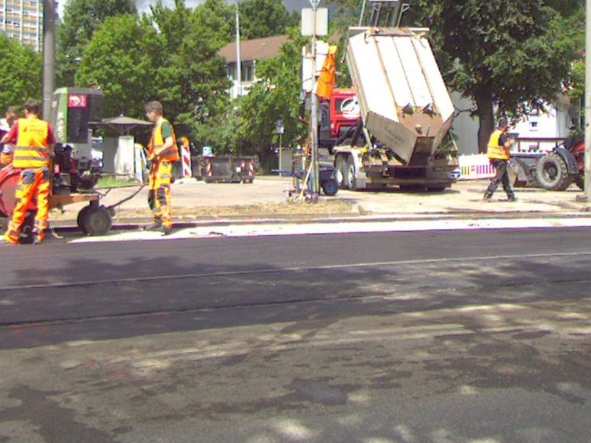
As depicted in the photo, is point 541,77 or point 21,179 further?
point 541,77

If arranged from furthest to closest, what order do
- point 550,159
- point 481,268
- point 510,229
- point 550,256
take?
point 550,159 > point 510,229 > point 550,256 > point 481,268

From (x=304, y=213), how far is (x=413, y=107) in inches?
301

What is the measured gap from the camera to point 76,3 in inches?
2579

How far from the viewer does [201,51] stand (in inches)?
2448

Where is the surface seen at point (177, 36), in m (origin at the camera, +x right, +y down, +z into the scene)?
(-8.91, -13.25, 59.37)

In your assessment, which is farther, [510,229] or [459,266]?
[510,229]

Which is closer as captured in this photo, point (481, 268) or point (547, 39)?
point (481, 268)

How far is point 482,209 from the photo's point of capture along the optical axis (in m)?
14.9

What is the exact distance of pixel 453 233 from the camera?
11.6m

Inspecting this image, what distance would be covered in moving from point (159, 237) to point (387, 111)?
9.57 m

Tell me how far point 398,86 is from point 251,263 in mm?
12693

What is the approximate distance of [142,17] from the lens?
58914mm

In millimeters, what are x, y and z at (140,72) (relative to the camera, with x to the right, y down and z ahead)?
(-10851, -10036, 55480)

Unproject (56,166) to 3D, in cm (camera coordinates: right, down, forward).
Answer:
(-332, -73, 1105)

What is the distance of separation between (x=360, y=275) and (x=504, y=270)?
1712 mm

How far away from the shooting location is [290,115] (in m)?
48.8

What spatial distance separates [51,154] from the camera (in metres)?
10.9

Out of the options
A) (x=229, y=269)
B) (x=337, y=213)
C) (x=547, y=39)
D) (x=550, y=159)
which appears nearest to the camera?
(x=229, y=269)

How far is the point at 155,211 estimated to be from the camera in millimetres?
11499

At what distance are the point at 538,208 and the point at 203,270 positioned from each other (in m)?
9.55

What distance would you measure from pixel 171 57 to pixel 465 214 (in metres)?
46.3

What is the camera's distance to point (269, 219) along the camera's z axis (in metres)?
12.9
